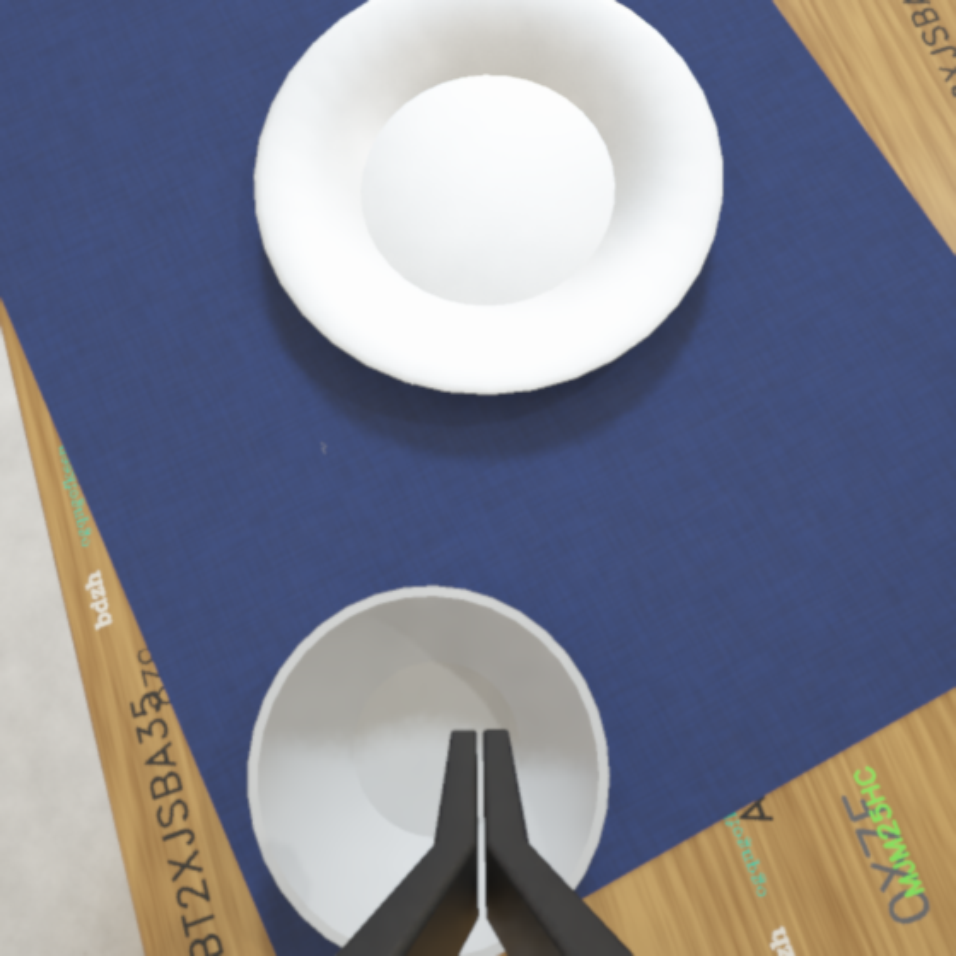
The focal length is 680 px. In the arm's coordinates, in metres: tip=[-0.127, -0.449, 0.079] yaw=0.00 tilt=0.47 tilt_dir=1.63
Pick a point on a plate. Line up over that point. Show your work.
Plate: pixel (489, 188)
Spot straight below the gripper: (487, 696)
Offset right in the image ~ 0.004 m
Offset up in the image ~ 0.200 m
Image right, in the arm's axes = (cos(yaw), sin(yaw)) = (cos(0.00), sin(0.00)) = (1.000, 0.000)
Image up, in the arm's axes = (-sin(yaw), cos(yaw)) = (0.000, 1.000)
Move = offset right * image right + offset up * image up = 0.004 * (1.000, 0.000) + 0.200 * (0.000, 1.000) = (0.004, 0.200) m
New position = tip + move = (-0.127, -0.449) + (0.004, 0.200) = (-0.123, -0.249) m
Distance to move = sqrt(0.004**2 + 0.200**2) = 0.200 m
Lined up before moving (within 0.02 m)? 0.200 >= 0.02, so no
